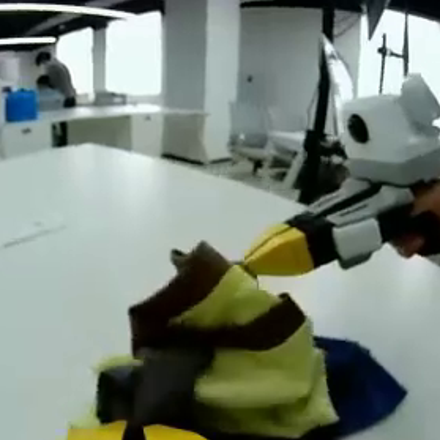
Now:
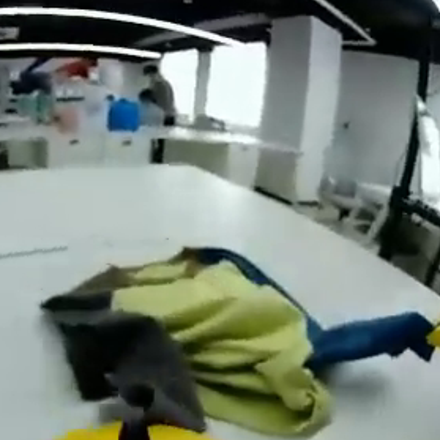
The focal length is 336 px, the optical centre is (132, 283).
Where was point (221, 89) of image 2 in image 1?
[119, 63]
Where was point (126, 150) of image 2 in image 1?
[27, 139]
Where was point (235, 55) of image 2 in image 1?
[130, 28]
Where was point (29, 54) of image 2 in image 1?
out of view
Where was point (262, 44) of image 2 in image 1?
[157, 13]
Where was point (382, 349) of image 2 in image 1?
moved
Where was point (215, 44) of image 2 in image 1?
[109, 20]
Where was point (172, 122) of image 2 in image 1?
[72, 103]
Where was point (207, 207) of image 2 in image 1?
[112, 183]
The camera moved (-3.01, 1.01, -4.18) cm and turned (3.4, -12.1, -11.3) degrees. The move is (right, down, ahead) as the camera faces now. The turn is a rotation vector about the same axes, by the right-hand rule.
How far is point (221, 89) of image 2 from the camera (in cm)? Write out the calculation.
In image 1: (119, 63)
Lens distortion: too large to triangulate
Depth by eye ≈ 503.1 cm
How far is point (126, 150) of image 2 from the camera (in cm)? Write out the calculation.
In image 1: (27, 139)
Lens distortion: too large to triangulate
Depth by eye ≈ 241.0 cm
